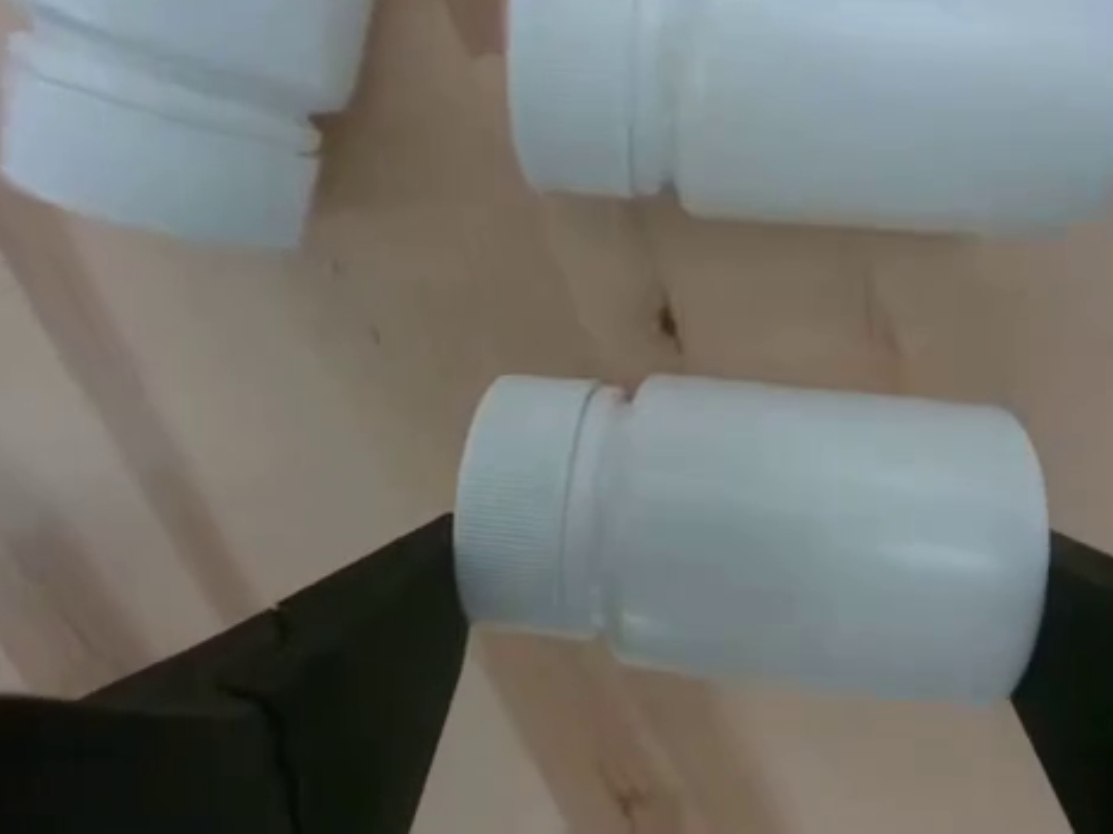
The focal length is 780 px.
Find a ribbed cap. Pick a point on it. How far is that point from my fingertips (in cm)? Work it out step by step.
Where the fingertips would meet: pixel (726, 540), depth ≈ 10.9 cm
Ribbed cap: pixel (521, 438), depth ≈ 9.4 cm
Ahead = object depth − fingertip depth = 9.4 − 10.9 = -1.5 cm
Right of the fingertips ≈ -2.6 cm
Down from the fingertips ≈ -1.5 cm
Total distance = √(ahead² + right² + down²) = √((-1.5)² + (-2.6)² + (-1.5)²) = 3.4 cm
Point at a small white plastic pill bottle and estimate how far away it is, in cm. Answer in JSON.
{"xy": [173, 72], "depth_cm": 8.8}
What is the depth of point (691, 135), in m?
0.087
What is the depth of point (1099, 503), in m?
0.131
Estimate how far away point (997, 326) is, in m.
0.124
